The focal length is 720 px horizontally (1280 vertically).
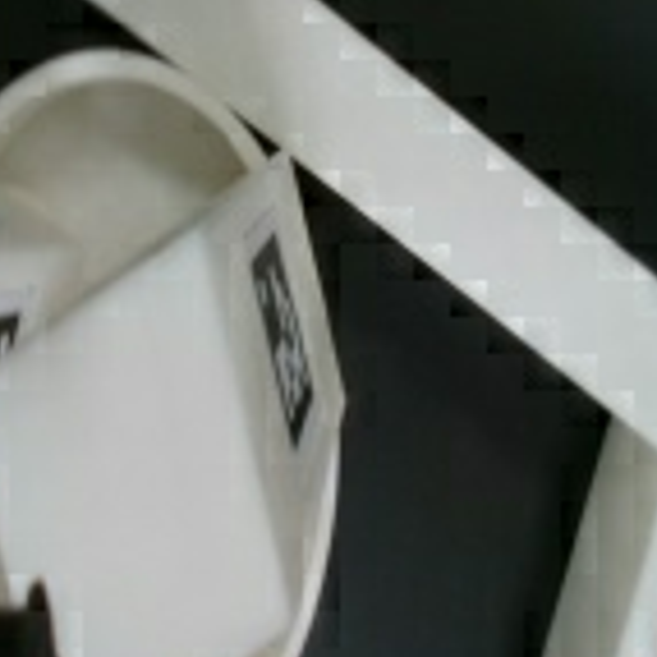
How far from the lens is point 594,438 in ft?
0.68

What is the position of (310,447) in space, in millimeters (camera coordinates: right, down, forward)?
(-3, 12, 130)

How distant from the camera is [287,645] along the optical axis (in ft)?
0.56

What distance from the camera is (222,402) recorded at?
3.95 inches

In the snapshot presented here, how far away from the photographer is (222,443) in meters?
0.10

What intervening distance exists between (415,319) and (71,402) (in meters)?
0.12

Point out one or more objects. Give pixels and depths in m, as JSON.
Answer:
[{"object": "white L-shaped rail", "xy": [480, 204], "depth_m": 0.166}]

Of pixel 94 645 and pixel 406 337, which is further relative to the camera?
pixel 406 337

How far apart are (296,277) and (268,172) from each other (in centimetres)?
1.3

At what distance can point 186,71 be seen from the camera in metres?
0.16

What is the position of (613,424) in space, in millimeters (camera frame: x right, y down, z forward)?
(79, 15, 206)

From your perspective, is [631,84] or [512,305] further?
[631,84]

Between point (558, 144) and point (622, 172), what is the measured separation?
19mm

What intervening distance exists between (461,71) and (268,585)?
0.12m

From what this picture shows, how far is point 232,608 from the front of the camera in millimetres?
103

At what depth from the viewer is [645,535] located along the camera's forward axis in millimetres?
183

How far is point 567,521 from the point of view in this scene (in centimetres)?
21.0

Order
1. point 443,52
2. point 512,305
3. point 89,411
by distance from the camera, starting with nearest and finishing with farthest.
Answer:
point 89,411 → point 512,305 → point 443,52
